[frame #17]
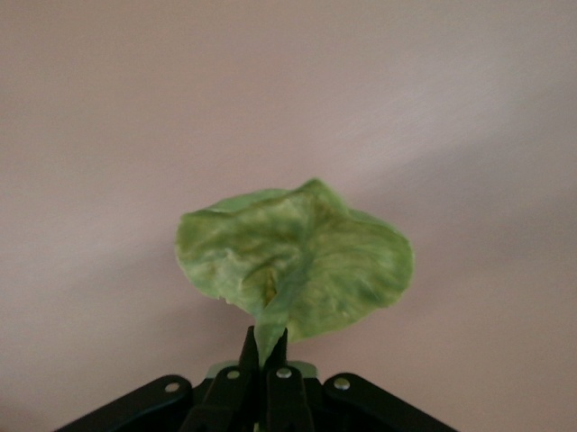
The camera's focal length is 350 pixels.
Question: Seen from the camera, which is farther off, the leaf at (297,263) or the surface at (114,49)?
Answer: It's the surface at (114,49).

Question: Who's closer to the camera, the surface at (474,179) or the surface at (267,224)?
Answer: The surface at (267,224) is nearer the lens.

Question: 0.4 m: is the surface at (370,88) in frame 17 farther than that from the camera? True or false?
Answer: false

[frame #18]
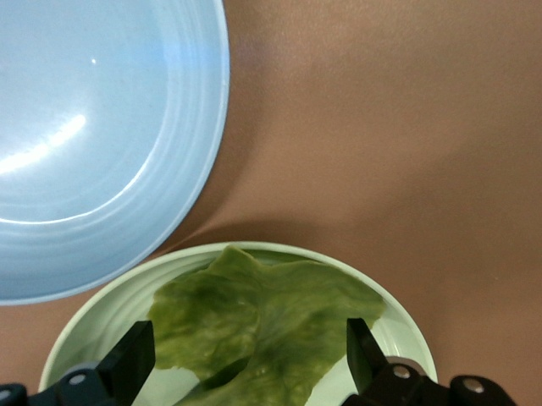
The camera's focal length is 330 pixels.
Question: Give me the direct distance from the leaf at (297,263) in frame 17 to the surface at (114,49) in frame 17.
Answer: About 0.232 m, straight-line.

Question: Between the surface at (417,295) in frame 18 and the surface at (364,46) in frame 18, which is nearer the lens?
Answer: Looks like the surface at (364,46) in frame 18.

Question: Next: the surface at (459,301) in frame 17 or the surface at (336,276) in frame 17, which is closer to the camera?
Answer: The surface at (336,276) in frame 17 is nearer the lens.

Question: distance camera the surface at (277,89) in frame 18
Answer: Looks like 0.151 m.

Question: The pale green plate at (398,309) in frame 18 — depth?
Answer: The depth is 0.152 m.

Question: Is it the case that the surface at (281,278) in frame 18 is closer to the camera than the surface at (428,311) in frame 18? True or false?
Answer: true

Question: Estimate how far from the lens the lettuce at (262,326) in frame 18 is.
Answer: Its depth is about 0.169 m.

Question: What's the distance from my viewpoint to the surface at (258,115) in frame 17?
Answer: 0.270 m or so.

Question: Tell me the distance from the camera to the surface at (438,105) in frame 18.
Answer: Around 0.156 m.

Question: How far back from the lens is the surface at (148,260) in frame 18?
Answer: I'd estimate 0.165 m.

